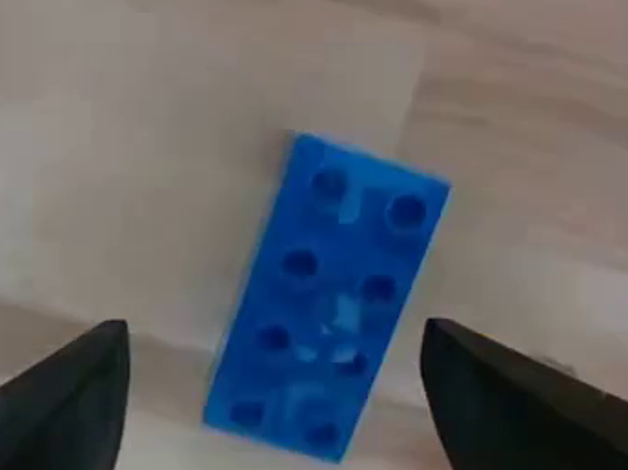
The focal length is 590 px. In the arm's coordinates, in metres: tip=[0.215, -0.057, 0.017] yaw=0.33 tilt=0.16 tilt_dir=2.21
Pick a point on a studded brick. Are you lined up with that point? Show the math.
Studded brick: at (328, 297)
Spot straight below the gripper: (289, 333)
Gap right in the image ≈ 0.008 m
Gap up in the image ≈ 0.007 m
Image right, in the arm's axes = (cos(yaw), sin(yaw)) = (cos(0.33), sin(0.33)) = (0.946, 0.324)
Image up, in the arm's axes = (-sin(yaw), cos(yaw)) = (-0.324, 0.946)
Move = gap right * image right + gap up * image up = 0.008 * (0.946, 0.324) + 0.007 * (-0.324, 0.946) = (0.005, 0.009) m
Target = tip + move = (0.215, -0.057) + (0.005, 0.009) = (0.220, -0.048) m
Distance to move = sqrt(0.005^2 + 0.009^2) = 0.010 m
Lined up (within 0.02 m)? 0.010 < 0.02, so yes
